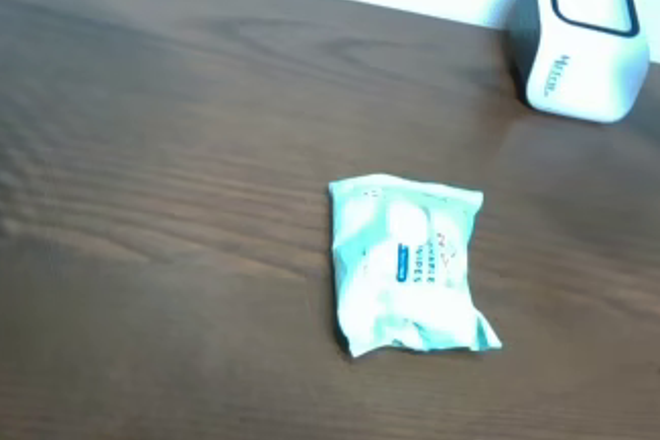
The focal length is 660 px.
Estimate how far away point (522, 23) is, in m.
0.530
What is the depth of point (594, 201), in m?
0.433
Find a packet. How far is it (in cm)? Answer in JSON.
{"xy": [403, 222], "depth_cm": 31.7}
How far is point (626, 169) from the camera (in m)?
0.475
